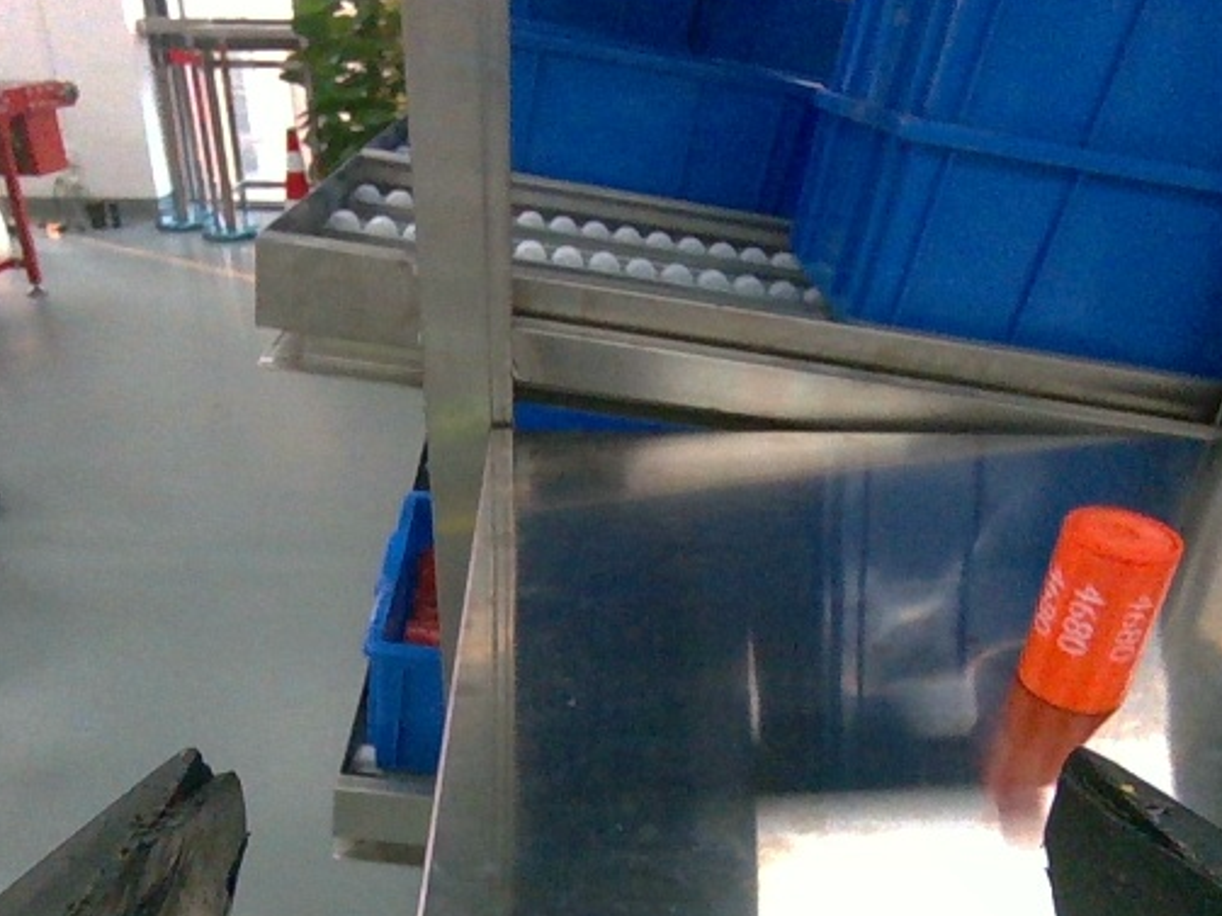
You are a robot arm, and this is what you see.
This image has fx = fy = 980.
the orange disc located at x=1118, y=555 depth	412 millimetres
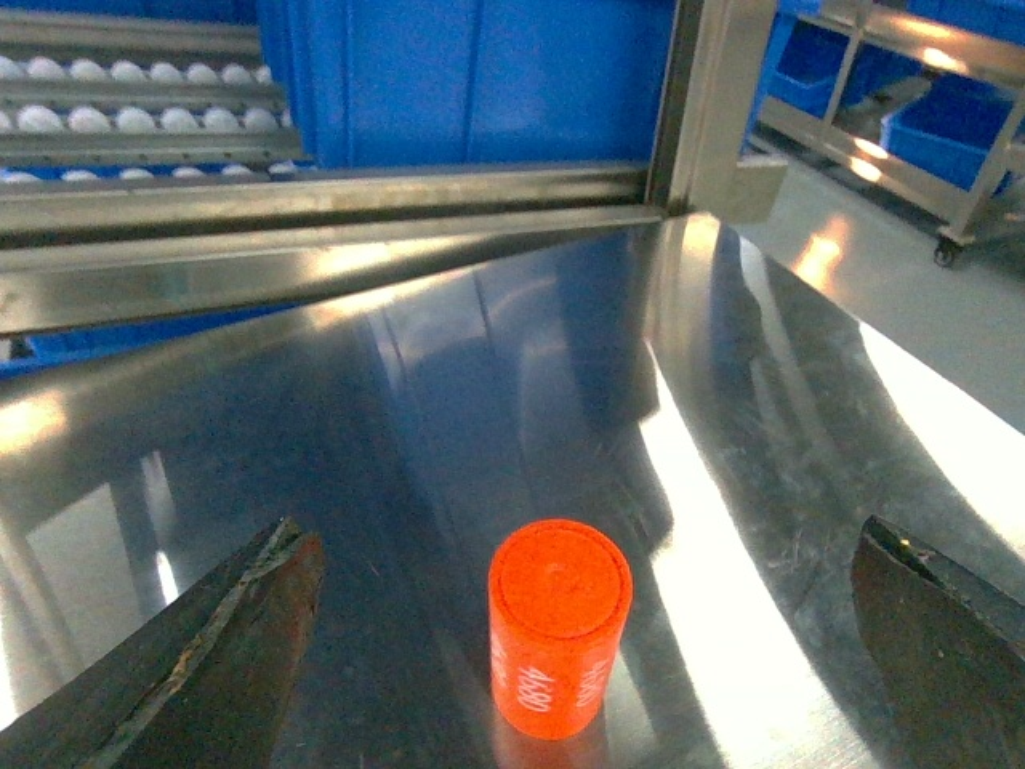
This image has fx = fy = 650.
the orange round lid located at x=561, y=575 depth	224 millimetres
